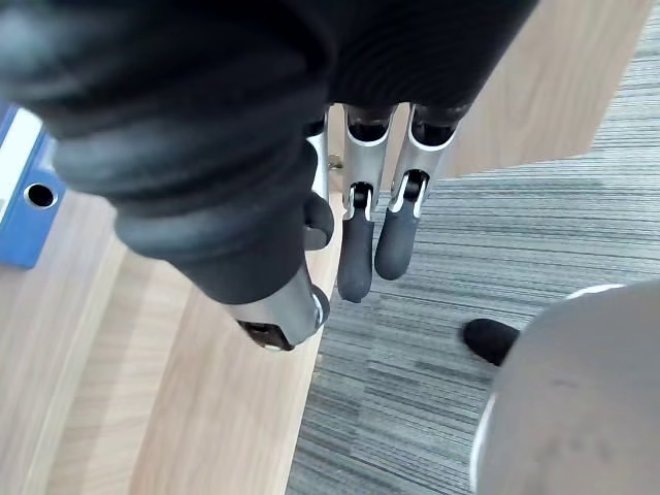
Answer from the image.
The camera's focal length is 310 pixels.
Compared with the spot at column 470, row 164, is the spot at column 552, row 453 closer to the camera?
Answer: Yes
Report the depth value at the spot at column 371, row 112.
Answer: 118mm
How much distance separates the camera from the spot at column 365, row 187?
Answer: 144mm
Identify the one closer to the camera: the spot at column 417, row 190 or the spot at column 585, row 40.
Answer: The spot at column 417, row 190
